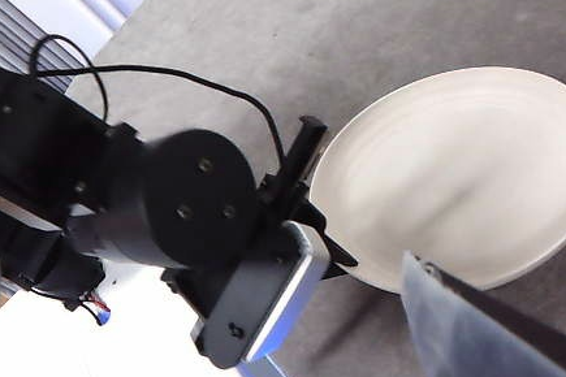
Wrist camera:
- the plate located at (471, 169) forward separation from fingertips along the tool axis: 294 millimetres
- the plate lateral offset from the jaws: right 195 millimetres
